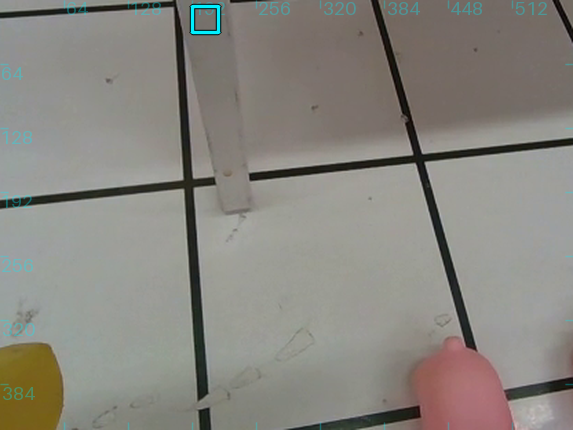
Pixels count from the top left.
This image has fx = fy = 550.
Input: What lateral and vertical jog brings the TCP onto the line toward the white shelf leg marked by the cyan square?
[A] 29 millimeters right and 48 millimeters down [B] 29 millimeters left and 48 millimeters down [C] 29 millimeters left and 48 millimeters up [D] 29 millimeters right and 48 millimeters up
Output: [C]
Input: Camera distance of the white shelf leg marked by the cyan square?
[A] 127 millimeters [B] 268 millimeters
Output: [A]
